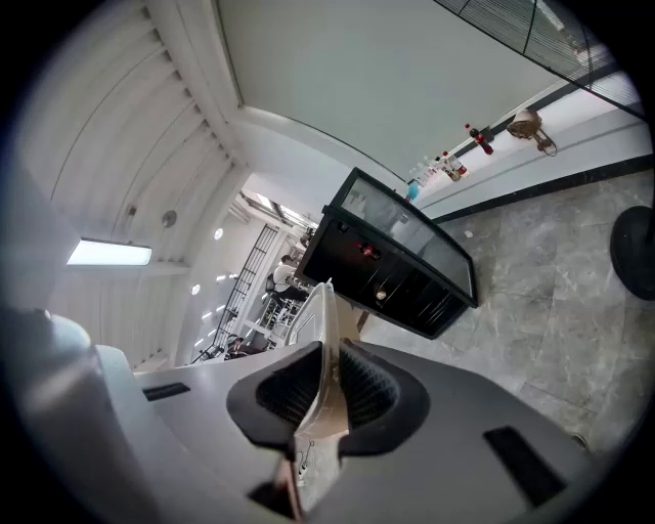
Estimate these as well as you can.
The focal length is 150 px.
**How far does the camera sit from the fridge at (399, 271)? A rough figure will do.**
96 cm.

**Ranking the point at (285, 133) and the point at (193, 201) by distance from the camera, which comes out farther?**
The point at (193, 201).

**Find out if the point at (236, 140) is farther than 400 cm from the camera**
No.

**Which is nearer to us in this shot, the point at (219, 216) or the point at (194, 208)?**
The point at (194, 208).

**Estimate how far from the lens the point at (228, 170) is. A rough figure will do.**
251 cm.

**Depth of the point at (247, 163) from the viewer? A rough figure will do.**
256 cm.

